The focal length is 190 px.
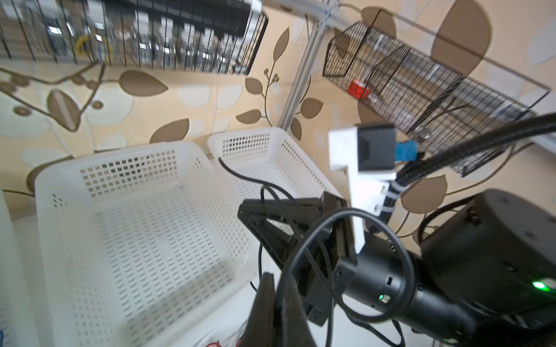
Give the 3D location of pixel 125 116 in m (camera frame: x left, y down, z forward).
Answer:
(0.312, -0.110, 0.398)

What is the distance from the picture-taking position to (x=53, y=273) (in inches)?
9.53

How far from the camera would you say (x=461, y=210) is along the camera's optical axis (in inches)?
5.45

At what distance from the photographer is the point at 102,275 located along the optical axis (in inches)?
12.95

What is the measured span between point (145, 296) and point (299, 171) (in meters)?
0.446

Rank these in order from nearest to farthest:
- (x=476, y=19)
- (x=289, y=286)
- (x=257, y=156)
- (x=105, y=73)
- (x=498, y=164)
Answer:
(x=289, y=286)
(x=105, y=73)
(x=476, y=19)
(x=498, y=164)
(x=257, y=156)

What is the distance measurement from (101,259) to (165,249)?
99mm

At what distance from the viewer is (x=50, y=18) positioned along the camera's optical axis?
0.540ft

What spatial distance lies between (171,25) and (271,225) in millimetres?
236

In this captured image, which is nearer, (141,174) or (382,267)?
(382,267)

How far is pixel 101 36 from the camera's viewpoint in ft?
0.619

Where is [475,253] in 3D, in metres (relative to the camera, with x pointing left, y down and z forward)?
(-0.120, 0.046, 0.118)

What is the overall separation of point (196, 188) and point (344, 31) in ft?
1.805

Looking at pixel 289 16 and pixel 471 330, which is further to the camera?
pixel 289 16

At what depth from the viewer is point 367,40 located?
0.495 meters

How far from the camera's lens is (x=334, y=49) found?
56.9 cm

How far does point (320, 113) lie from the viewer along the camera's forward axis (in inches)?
27.24
